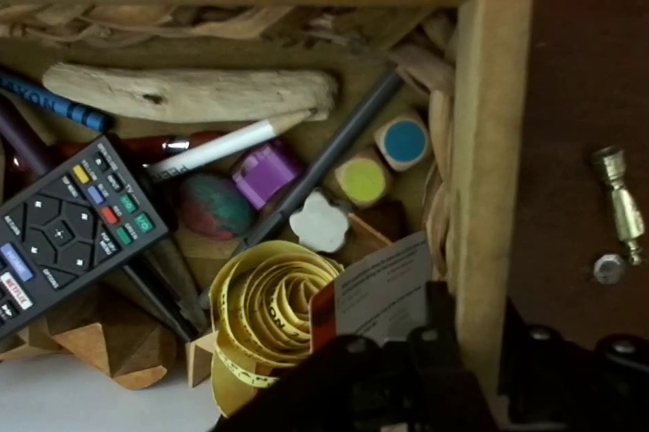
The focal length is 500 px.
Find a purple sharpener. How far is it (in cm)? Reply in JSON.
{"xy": [267, 171], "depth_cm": 21.1}
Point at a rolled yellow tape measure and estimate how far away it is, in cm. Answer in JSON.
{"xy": [273, 308], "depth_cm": 21.2}
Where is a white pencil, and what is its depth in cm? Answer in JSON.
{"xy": [225, 146], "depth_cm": 20.6}
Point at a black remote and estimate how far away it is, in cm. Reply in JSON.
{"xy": [41, 253], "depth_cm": 20.9}
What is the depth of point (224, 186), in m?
0.218
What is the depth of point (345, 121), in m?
0.203
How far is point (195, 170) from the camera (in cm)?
21.9
